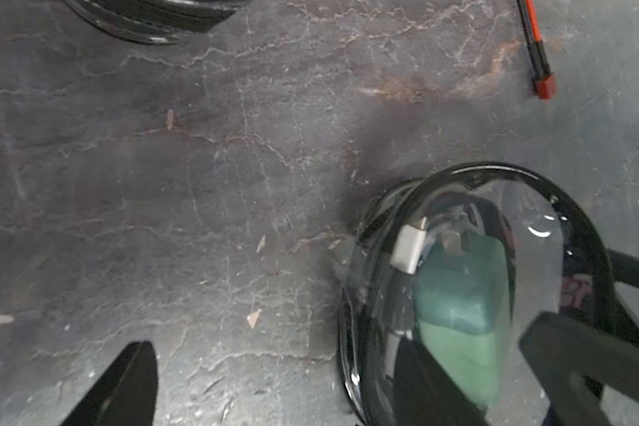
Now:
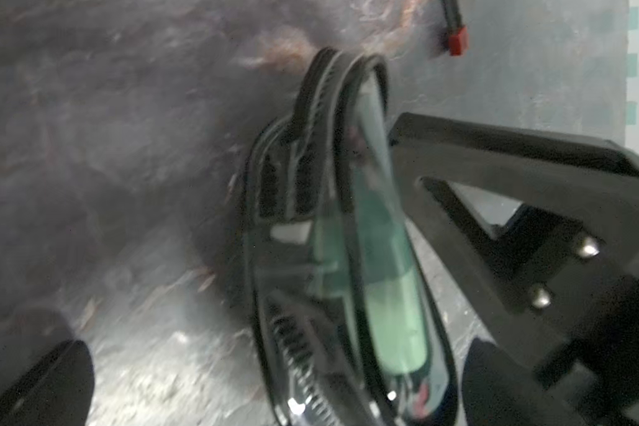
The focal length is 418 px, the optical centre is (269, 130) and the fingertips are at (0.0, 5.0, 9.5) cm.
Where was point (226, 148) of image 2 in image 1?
[351, 150]
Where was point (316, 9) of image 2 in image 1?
[417, 56]
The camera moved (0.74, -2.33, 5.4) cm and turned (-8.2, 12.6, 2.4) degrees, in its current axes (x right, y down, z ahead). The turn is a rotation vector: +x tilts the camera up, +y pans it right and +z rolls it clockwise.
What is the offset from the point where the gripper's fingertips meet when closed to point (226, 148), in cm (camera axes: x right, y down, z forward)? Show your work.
Same point in image 1: (351, 150)
Lens distortion: small
Without the rotation = (351, 150) rotated by (8.2, -12.6, -2.4) degrees = (258, 89)
Shift in y = 89 - 148 = -59 px
Pixels from centre = 89 - 130 = -41 px
Depth = (focal length · move down - pixels from centre · move ahead) / shift = (418 · (-2.33) - (-41) · 5.4) / (-59) = (-973.94 - (-221.4)) / (-59) = -752.54 / (-59) = 12.8 cm
Right of the camera = (x - centre x) · depth / focal length = (226 - 269) · 12.8 / 418 = -1.3 cm
Down from the camera = (y - centre y) · depth / focal length = (148 - 130) · 12.8 / 418 = 0.6 cm
Offset = (right, down, depth) - fingertips = (-1.3, 0.6, 12.8) - (0.0, 5.0, 9.5) = (-1.3, -4.4, 3.3) cm
Between the fingers? no
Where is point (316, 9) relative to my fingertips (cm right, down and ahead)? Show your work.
Same point in image 1: (417, 56)
Lens distortion: small
Without the rotation = (417, 56) rotated by (8.2, -12.6, -2.4) degrees = (319, -7)
Shift in y = -7 - 9 = -16 px
Pixels from centre = -7 - 130 = -137 px
Depth = (focal length · move down - pixels from centre · move ahead) / shift = (418 · (-2.33) - (-137) · 5.4) / (-16) = (-973.94 - (-739.8)) / (-16) = -234.14 / (-16) = 14.6 cm
Right of the camera ≈ 1.6 cm
Down from the camera ≈ -4.0 cm
Offset = (right, down, depth) - fingertips = (1.6, -4.0, 14.6) - (0.0, 5.0, 9.5) = (1.6, -9.0, 5.1) cm
Between the fingers? no
